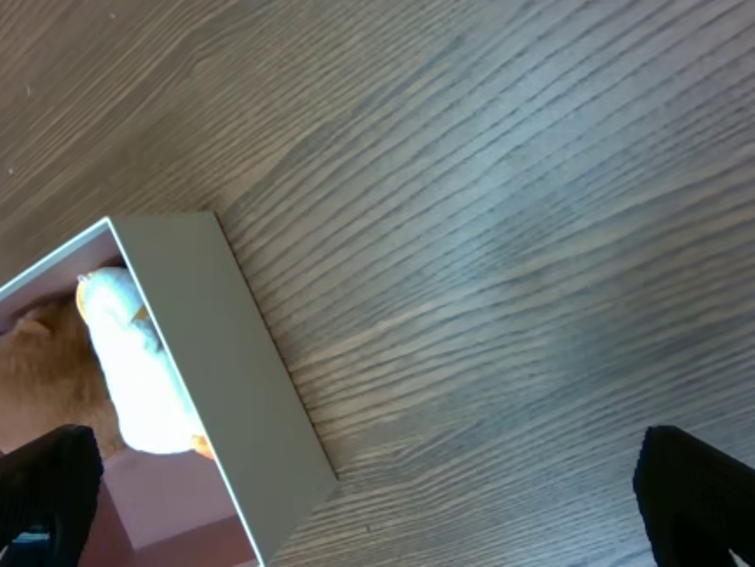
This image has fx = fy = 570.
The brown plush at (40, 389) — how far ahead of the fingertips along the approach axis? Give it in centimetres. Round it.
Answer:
Approximately 20 centimetres
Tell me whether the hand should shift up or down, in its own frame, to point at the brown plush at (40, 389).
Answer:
Down
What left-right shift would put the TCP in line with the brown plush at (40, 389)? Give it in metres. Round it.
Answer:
Left by 0.19 metres
